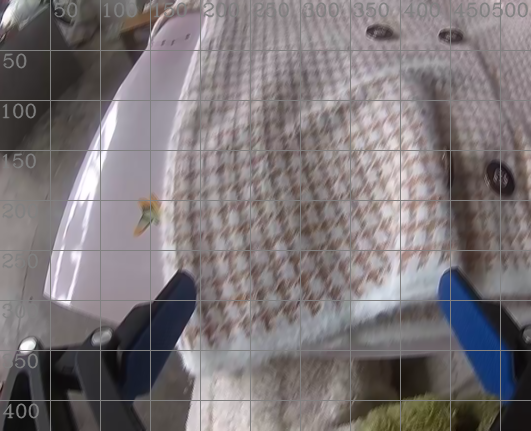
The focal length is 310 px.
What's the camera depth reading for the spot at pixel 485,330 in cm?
6 cm from the camera.
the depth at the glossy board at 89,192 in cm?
22 cm from the camera.
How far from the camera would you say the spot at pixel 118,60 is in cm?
I'd estimate 110 cm.
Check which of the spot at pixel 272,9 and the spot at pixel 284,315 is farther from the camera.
The spot at pixel 272,9 is the farther one.
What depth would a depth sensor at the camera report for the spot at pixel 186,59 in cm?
Somewhere near 27 cm.
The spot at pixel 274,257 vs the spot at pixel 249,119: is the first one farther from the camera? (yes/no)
No.
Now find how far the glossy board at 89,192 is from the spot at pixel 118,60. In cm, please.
Around 120 cm.
